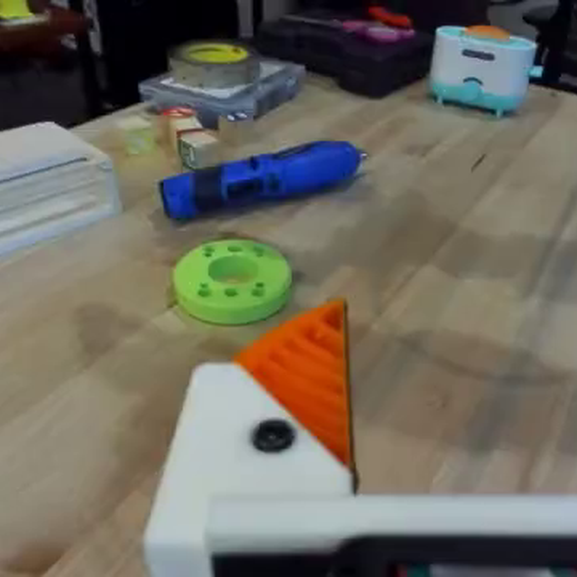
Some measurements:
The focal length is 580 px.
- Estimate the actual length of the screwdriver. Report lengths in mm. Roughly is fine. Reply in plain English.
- Around 200 mm, longest side.
